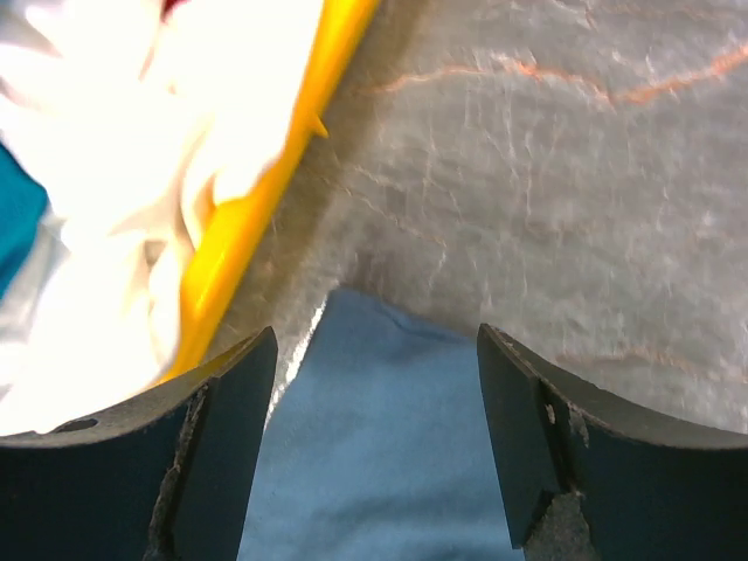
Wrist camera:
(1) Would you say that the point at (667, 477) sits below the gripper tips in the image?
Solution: Yes.
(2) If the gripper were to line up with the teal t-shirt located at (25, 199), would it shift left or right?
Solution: Left!
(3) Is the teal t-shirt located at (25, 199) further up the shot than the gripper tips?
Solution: Yes.
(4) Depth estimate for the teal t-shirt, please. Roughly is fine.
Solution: The depth is 142 millimeters.
